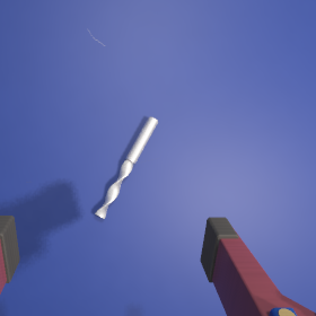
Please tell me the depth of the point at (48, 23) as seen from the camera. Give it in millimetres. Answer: Roughly 231mm.
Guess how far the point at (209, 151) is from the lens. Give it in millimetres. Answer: Maybe 258mm.
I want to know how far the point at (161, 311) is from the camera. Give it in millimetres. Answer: The camera is 241mm from the point at (161, 311).
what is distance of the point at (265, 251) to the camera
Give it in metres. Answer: That's 0.266m.
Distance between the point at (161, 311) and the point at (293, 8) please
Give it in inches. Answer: Approximately 11.6in.
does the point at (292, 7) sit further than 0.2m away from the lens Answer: yes
